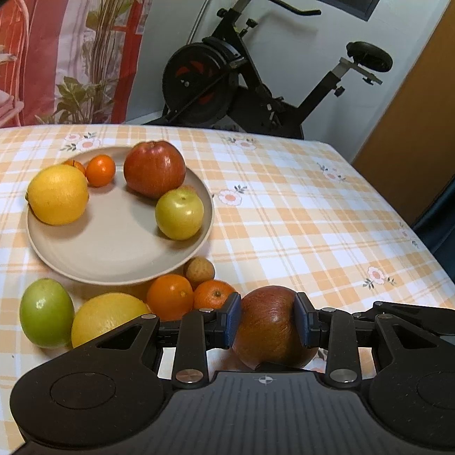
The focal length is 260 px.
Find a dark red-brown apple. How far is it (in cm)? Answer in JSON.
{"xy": [273, 333], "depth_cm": 14.2}
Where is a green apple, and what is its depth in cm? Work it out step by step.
Location: (180, 214)
Opposite edges: (172, 189), (188, 239)
Size in the image = √((188 - 172)² + (239 - 189)²) = 52 px
Real size ≈ 4.8 cm
Distance from the camera = focal length × real size / size in the image = 260 × 4.8 / 52 = 24.0 cm
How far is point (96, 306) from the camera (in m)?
0.128
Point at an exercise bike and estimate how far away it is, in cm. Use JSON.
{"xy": [244, 77], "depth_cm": 106.8}
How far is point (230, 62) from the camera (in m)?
1.011
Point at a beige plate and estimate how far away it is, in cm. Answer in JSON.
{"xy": [111, 245], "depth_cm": 21.2}
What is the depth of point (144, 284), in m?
0.199
